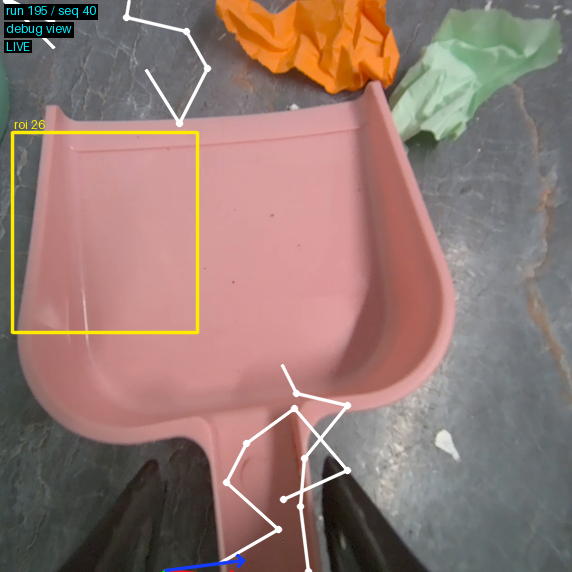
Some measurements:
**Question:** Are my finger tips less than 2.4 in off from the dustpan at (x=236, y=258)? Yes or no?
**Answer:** no

